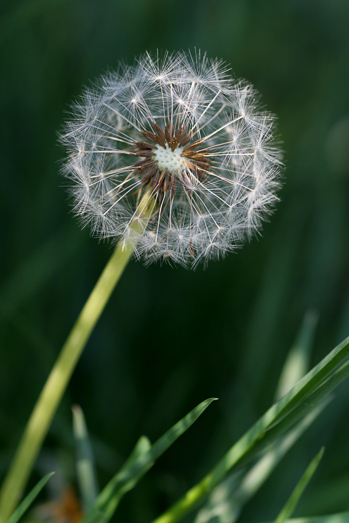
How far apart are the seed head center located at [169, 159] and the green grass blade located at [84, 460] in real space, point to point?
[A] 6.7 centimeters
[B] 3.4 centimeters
A

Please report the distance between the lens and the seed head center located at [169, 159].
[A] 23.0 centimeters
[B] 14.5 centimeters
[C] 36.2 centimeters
B

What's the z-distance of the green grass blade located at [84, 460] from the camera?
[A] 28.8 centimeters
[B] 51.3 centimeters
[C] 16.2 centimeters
C

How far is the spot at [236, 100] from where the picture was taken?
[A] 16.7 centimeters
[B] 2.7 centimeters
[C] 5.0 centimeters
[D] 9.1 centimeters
A

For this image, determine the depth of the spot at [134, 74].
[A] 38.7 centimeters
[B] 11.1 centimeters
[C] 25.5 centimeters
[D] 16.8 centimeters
D

